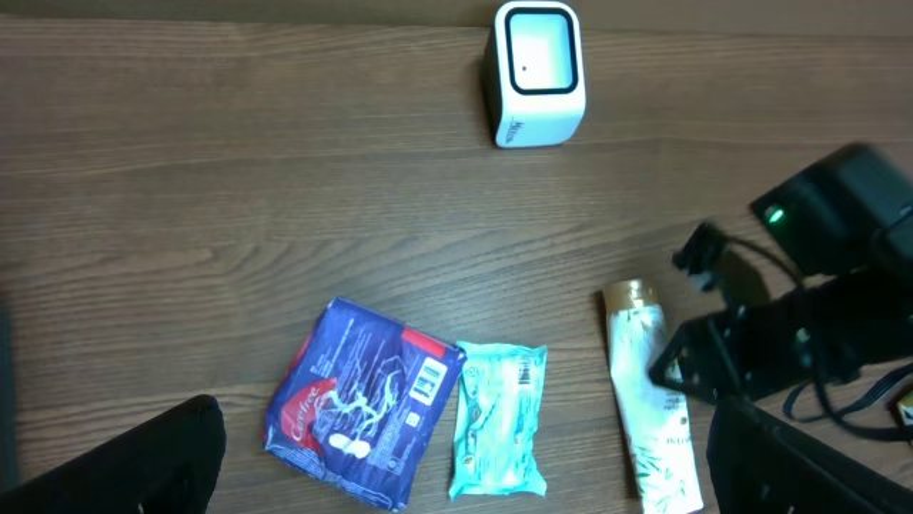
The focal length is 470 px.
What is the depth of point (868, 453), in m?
0.47
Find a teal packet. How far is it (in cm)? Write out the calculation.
Location: (502, 379)
Opposite edges: (456, 420), (536, 421)
Size in the image = sqrt((536 - 456)^2 + (421 - 420)^2) = 80 px
Real size ≈ 6.8 cm
Depth = focal length * real size / size in the image = 470 * 6.8 / 80 = 40.0 cm
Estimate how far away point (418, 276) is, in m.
0.44
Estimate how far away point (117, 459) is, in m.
0.07
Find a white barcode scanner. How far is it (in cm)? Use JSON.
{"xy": [534, 86], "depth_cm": 45.0}
